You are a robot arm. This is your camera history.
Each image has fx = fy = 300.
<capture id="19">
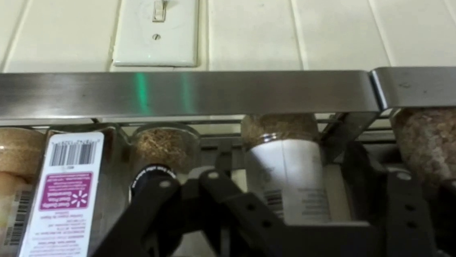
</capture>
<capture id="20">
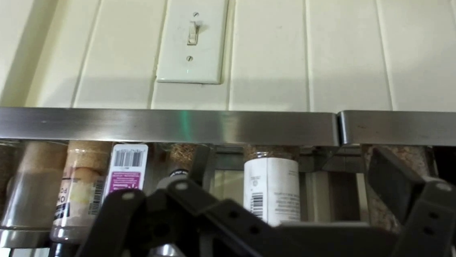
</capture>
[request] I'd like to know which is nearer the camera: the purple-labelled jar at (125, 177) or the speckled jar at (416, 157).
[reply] The speckled jar
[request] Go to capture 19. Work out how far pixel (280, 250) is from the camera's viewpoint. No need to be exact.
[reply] 7 centimetres
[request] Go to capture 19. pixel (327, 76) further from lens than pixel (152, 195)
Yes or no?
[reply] Yes
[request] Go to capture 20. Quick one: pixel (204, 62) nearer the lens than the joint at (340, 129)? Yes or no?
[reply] No
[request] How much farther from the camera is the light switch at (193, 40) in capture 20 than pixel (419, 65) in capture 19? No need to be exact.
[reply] 7 centimetres
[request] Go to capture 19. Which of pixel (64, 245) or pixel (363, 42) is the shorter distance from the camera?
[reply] Pixel (64, 245)
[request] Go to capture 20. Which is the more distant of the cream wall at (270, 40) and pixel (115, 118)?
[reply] The cream wall at (270, 40)
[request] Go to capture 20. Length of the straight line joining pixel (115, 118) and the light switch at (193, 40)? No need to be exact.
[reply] 16 centimetres
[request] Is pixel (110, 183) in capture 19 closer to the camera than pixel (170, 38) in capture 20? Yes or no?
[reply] Yes
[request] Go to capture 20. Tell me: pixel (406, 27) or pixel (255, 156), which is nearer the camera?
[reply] Pixel (255, 156)
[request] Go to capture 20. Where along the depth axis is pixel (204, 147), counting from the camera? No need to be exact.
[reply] 15 centimetres
